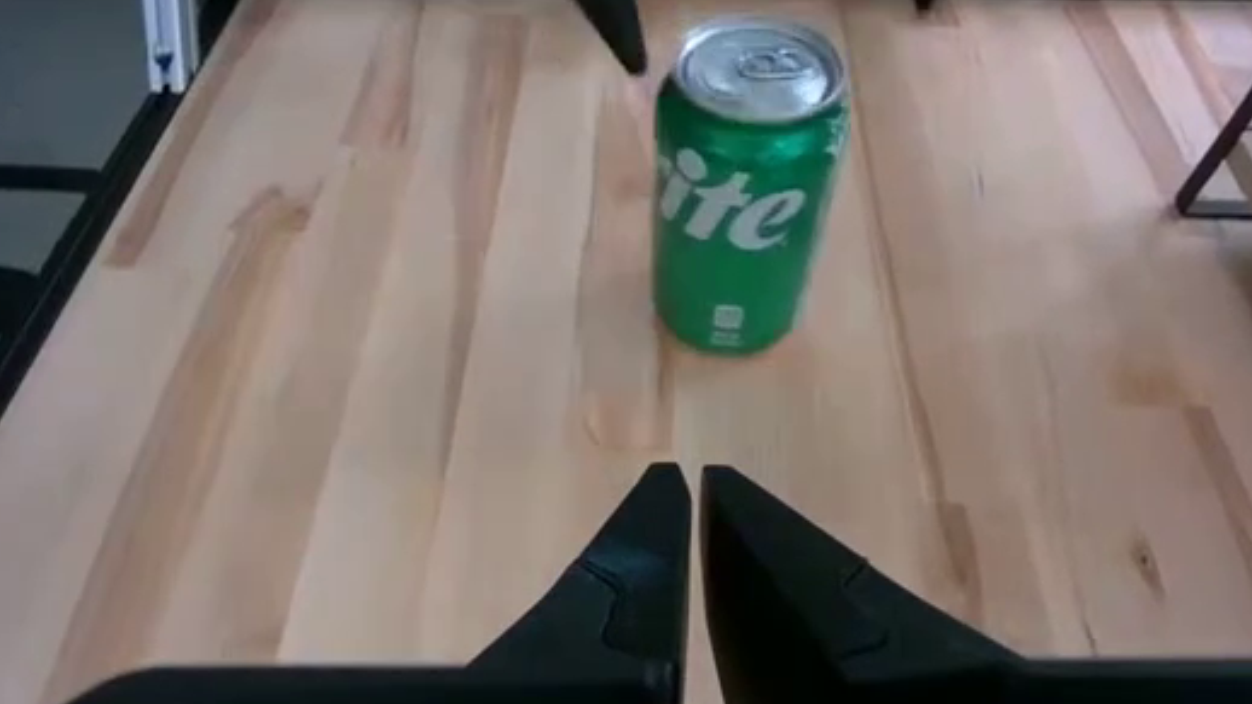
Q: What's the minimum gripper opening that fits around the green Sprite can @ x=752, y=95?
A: about 59 millimetres
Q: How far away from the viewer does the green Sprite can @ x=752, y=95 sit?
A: about 240 millimetres
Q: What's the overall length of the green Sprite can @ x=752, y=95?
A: about 127 millimetres
